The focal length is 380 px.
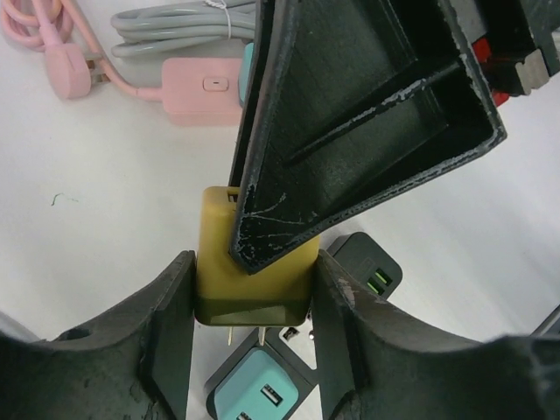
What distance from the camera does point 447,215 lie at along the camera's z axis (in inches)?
12.66

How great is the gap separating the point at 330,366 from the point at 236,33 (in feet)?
0.80

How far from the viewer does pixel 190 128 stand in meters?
0.29

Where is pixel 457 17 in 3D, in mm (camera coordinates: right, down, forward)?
(39, -43, 85)

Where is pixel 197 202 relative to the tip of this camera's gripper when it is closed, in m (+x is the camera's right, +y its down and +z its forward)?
(-0.053, -0.025, 0.132)

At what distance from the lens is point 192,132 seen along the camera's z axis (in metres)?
0.29

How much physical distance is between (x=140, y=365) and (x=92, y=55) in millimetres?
271

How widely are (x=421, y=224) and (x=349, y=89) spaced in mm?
241

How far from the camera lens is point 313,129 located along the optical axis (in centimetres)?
10.1

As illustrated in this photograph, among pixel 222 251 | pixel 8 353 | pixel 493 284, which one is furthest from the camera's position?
pixel 493 284

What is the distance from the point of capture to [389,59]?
9.7 centimetres

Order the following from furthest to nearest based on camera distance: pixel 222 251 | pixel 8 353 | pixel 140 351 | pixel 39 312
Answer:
pixel 39 312, pixel 222 251, pixel 140 351, pixel 8 353

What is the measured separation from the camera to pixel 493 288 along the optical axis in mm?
318

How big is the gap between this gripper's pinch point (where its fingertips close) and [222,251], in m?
0.03

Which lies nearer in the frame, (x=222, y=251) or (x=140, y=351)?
(x=140, y=351)

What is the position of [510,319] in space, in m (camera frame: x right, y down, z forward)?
(0.188, 0.090, 0.316)

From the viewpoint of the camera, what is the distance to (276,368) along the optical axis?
198 mm

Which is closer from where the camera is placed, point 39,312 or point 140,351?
point 140,351

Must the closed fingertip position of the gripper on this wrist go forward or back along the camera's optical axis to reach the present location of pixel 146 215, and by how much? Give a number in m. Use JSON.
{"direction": "forward", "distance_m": 0.122}

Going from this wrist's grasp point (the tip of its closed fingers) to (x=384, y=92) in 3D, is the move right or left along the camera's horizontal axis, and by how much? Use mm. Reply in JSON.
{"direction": "right", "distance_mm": 36}

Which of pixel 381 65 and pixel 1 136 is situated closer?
pixel 381 65

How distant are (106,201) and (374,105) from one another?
0.23 meters

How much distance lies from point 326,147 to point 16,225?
0.813 feet

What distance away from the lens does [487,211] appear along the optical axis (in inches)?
13.00

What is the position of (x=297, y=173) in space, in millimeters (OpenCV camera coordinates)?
(5, -10, 106)

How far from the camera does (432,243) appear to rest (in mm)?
314

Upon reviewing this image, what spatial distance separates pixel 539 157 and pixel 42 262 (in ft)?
1.38
